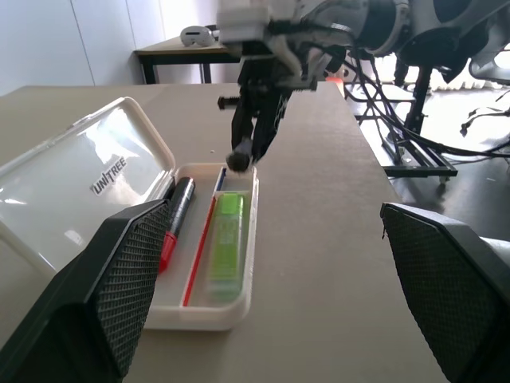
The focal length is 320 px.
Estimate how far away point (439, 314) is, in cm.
7.2
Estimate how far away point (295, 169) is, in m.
0.393
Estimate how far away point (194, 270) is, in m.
0.228
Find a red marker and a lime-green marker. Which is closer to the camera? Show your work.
Red marker: pixel (183, 193), depth ≈ 31.4 cm
Lime-green marker: pixel (225, 269), depth ≈ 23.3 cm
Comparison: 23.3 < 31.4
Closer: lime-green marker
